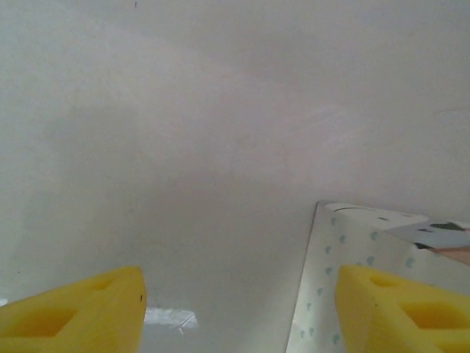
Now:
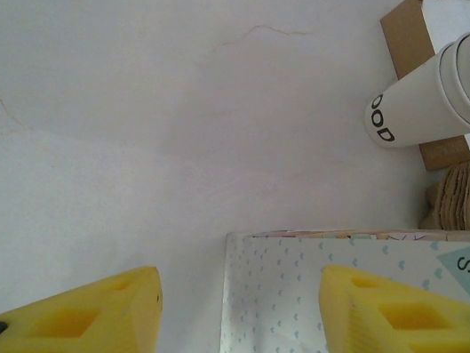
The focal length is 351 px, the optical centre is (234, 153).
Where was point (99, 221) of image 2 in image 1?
[72, 151]
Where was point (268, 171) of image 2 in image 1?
[404, 95]
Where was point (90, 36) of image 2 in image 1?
out of view
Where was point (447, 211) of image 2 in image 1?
out of view
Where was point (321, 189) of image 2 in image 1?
out of view
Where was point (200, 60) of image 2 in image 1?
out of view
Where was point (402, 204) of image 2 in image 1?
out of view
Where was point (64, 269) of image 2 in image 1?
out of view
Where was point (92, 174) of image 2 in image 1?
[62, 43]
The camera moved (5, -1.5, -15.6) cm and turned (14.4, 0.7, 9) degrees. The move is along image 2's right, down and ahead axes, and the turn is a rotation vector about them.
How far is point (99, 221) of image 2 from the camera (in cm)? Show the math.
In image 1: (72, 151)
Lens distortion: small
With the camera's turn undone = (72, 151) rotated by (-14.4, -0.7, -9) degrees = (69, 268)
Parallax in y = 268 - 221 = 47 px
Pixels from centre = 268 - 153 = 115 px
Depth = (focal length * move down - pixels from centre * move ahead) / parallax = (351 * (-1.5) - 115 * (-15.6)) / 47 = (-526.5 - (-1794)) / 47 = 1267.5 / 47 = 27.0 cm
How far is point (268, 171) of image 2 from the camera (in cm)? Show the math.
In image 1: (404, 95)
Lens distortion: small
With the camera's turn undone = (404, 95) rotated by (-14.4, -0.7, -9) degrees = (392, 159)
Parallax in x = 392 - 268 = 124 px
Pixels from centre = 392 - 234 = 158 px
Depth = (focal length * move right - pixels from centre * move ahead) / parallax = (351 * 5 - 158 * (-15.6)) / 124 = (1755 - (-2464.8)) / 124 = 4219.8 / 124 = 34.0 cm
